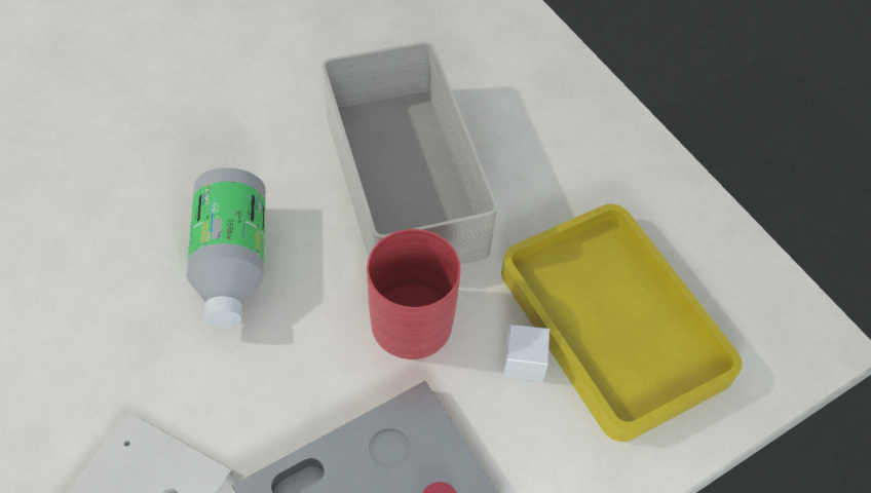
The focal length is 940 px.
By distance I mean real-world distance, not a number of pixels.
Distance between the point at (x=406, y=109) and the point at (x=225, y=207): 23.3 cm
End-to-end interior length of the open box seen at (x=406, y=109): 20.2 cm
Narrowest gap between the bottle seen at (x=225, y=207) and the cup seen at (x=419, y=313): 9.3 cm
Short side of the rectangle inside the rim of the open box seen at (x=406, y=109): 10.3 cm
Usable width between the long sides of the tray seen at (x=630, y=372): 11.5 cm
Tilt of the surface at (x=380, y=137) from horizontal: 0 degrees
